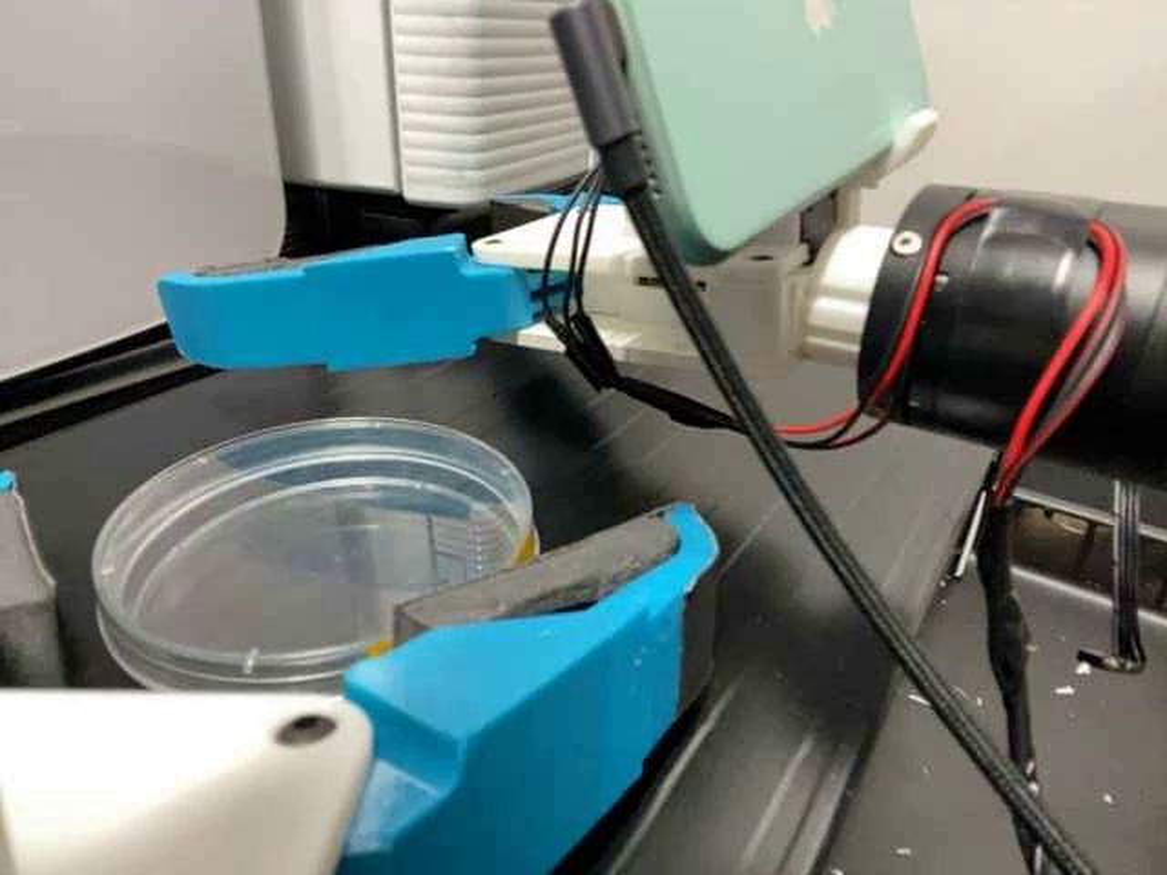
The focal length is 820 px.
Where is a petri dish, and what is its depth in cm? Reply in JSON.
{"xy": [310, 549], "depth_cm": 18.8}
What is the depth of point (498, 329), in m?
0.23
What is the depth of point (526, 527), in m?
0.18
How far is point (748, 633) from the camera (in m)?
0.18
